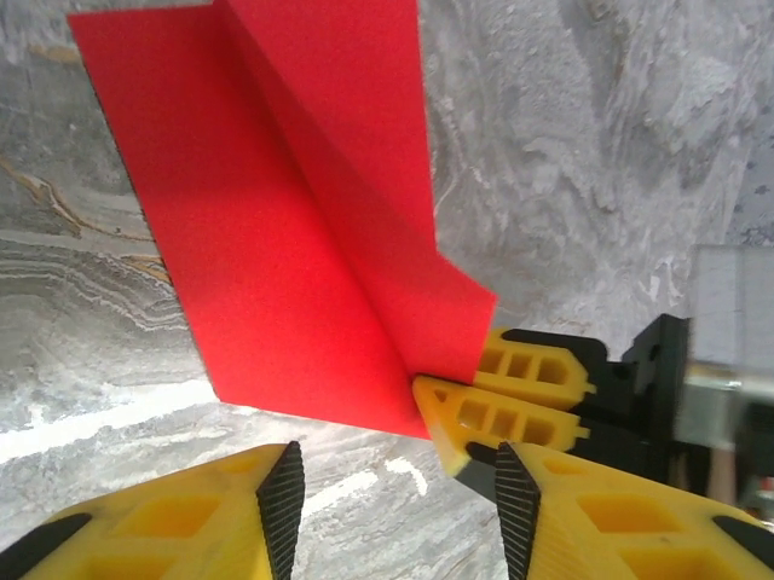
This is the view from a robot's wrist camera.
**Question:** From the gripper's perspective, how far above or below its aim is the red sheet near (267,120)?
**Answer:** Go 5.9 cm up.

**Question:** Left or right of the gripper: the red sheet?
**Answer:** The red sheet? left.

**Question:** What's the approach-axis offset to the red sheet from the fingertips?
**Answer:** The red sheet is 6.1 cm ahead.

